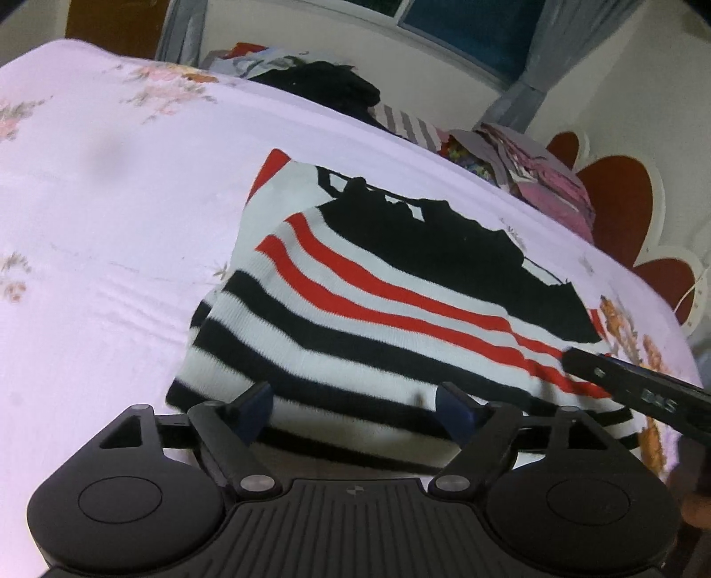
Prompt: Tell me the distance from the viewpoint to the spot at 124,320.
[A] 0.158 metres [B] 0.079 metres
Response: A

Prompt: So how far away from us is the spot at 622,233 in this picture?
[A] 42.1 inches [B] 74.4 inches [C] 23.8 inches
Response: A

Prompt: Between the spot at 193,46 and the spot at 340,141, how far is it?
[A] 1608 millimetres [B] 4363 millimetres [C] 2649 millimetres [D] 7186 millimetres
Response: A

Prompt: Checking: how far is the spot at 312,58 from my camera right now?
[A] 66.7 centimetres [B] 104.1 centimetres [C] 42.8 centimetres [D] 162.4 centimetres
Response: B

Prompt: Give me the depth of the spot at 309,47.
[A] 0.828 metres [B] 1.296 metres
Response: B

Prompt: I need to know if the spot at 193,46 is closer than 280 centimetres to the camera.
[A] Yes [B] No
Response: A

